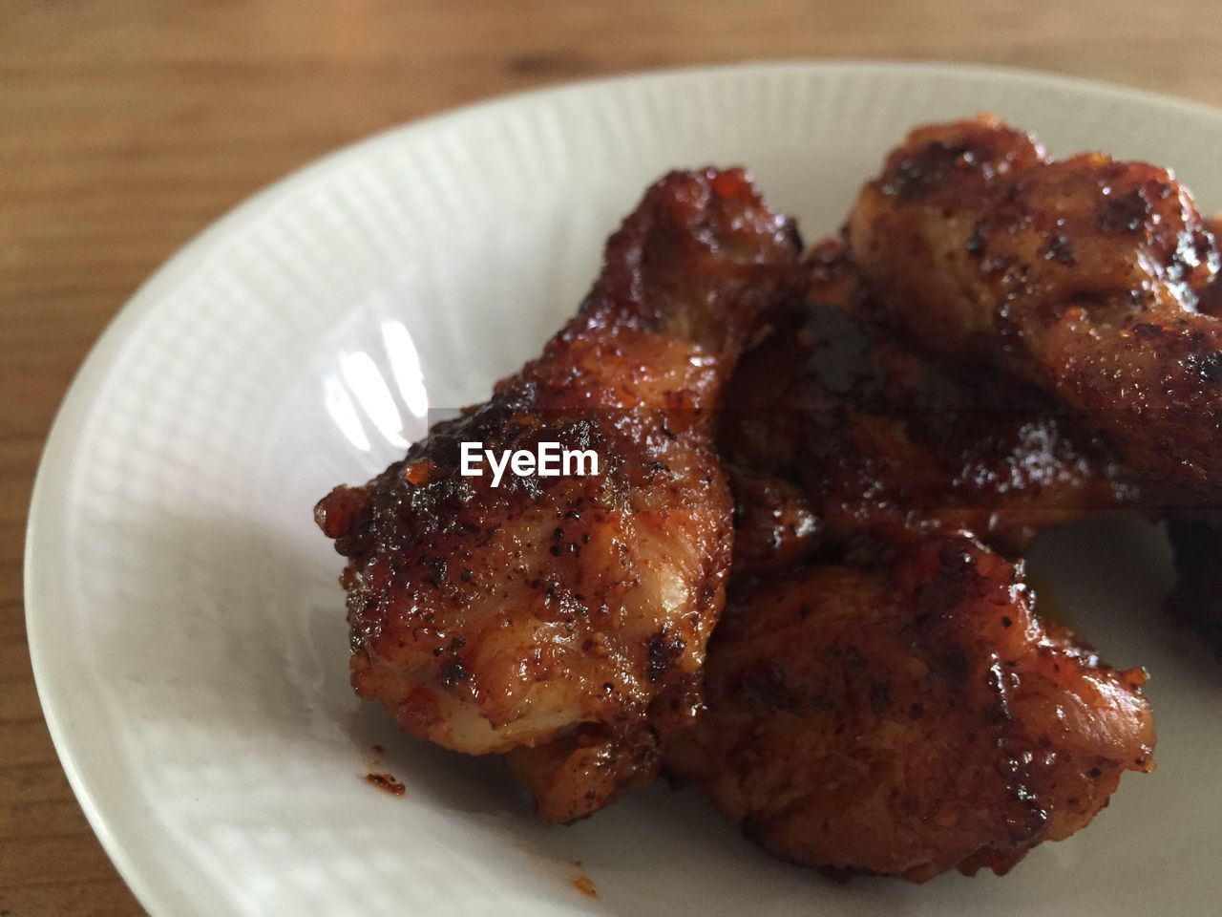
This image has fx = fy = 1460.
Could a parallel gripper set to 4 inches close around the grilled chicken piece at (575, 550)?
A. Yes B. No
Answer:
A
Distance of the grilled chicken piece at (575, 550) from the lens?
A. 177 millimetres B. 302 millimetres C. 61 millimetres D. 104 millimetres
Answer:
A
